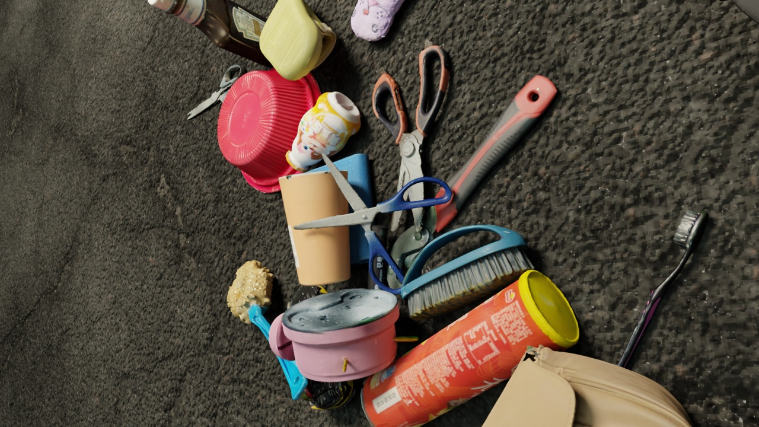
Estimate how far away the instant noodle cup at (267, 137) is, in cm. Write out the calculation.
Edge pixels: (308, 73), (271, 193)
Physical span parallel to the image plane ≈ 17.8 cm
Span in pixels = √((308 − 271)² + (193 − 73)²) = 126 px
Focal length ≈ 540 px
Depth = focal length × physical span ÷ span in pixels = 540 × 17.8 ÷ 126 = 76.3 cm
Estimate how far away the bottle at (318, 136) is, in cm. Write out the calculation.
Edge pixels: (351, 99), (291, 167)
Physical span parallel to the image plane ≈ 11.3 cm
Span in pixels = √((351 − 291)² + (167 − 99)²) = 91 px
Depth = focal length × physical span ÷ span in pixels = 540 × 11.3 ÷ 91 = 67.1 cm
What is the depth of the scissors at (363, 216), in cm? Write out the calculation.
Edge pixels: (295, 225), (401, 283)
Physical span parallel to the image plane ≈ 12.7 cm
Span in pixels = √((401 − 295)² + (283 − 225)²) = 121 px
Depth = focal length × physical span ÷ span in pixels = 540 × 12.7 ÷ 121 = 56.7 cm
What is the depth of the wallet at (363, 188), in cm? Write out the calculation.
Edge pixels: (320, 165), (366, 261)
Physical span parallel to the image plane ≈ 13.1 cm
Span in pixels = √((366 − 320)² + (261 − 165)²) = 106 px
Depth = focal length × physical span ÷ span in pixels = 540 × 13.1 ÷ 106 = 66.7 cm
